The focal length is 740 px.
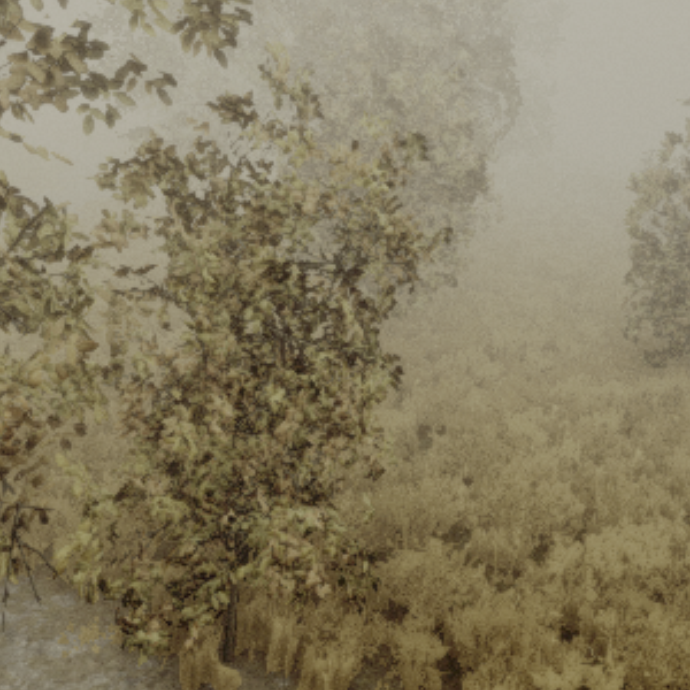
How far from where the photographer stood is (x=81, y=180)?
87.5 feet

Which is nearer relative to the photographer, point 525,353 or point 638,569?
point 638,569

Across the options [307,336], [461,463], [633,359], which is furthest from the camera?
[633,359]

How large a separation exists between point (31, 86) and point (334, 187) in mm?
1773

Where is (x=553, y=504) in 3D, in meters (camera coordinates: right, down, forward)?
(2.05, 1.55, 6.95)

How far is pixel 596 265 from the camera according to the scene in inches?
707

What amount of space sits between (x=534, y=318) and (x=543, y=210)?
15.0m

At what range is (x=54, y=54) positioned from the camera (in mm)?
4325

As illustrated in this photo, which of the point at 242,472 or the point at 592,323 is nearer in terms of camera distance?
the point at 242,472

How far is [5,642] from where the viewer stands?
5.66m

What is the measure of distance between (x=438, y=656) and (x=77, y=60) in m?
4.39

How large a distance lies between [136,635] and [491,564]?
3300 millimetres

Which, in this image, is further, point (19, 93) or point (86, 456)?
point (86, 456)

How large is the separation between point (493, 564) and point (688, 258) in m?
6.84

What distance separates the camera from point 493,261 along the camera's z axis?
1700cm

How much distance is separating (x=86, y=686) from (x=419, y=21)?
17.5 meters

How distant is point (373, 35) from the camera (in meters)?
14.3

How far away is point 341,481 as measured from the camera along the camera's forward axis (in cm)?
574

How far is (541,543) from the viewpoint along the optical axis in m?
7.15

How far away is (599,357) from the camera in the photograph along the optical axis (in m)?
11.6

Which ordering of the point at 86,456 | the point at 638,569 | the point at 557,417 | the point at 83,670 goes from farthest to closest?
1. the point at 557,417
2. the point at 86,456
3. the point at 638,569
4. the point at 83,670

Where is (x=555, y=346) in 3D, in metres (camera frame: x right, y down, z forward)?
(3.72, 0.01, 12.41)
